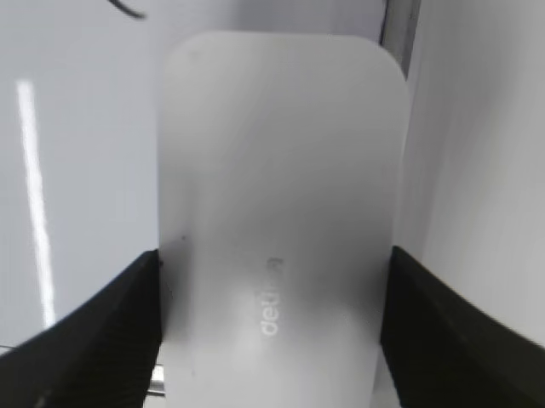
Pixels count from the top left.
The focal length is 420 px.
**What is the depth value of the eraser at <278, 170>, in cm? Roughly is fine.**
Roughly 11 cm.

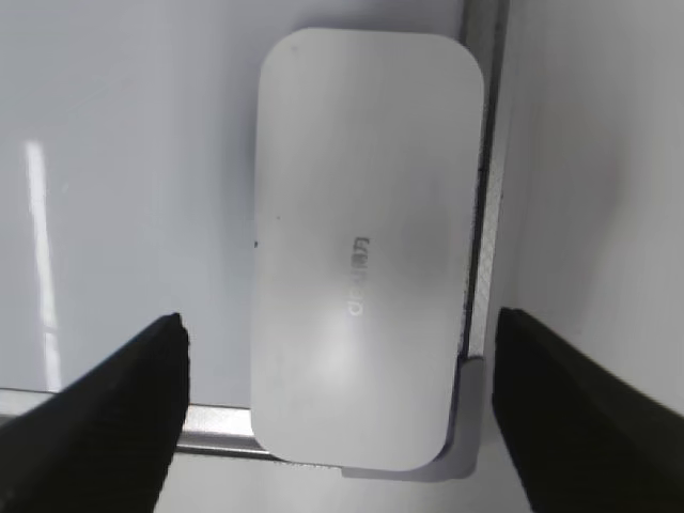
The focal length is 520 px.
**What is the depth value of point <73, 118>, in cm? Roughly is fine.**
Roughly 19 cm.

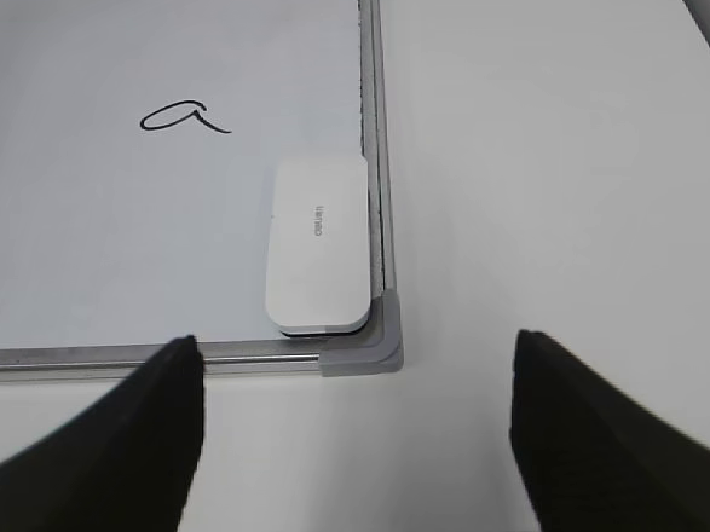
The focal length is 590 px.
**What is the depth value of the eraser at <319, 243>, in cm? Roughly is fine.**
Roughly 35 cm.

